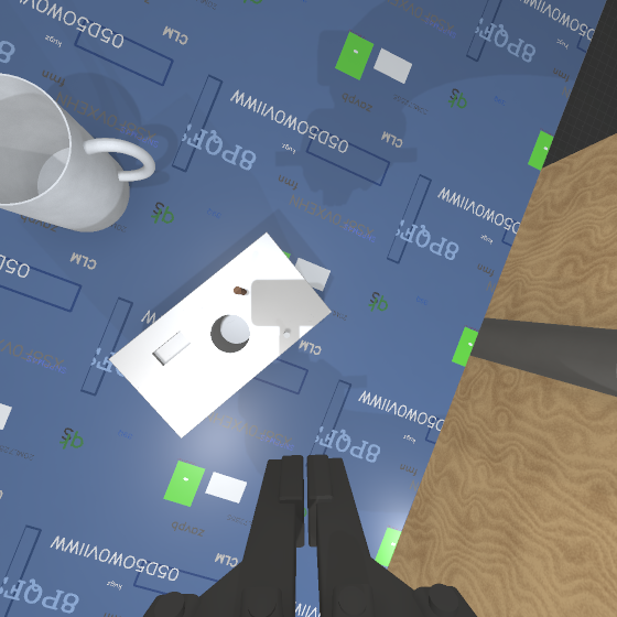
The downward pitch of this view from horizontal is 83 deg.
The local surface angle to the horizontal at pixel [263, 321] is 0 deg.
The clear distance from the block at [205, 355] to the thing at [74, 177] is 112mm.
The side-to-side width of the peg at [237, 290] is 6mm.
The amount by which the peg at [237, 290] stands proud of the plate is 62mm.
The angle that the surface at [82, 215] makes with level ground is 88 deg.
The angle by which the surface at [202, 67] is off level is 0 deg.
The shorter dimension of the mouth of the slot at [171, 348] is 15mm.
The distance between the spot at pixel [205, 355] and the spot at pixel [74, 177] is 173mm.
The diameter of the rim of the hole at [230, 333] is 35mm.
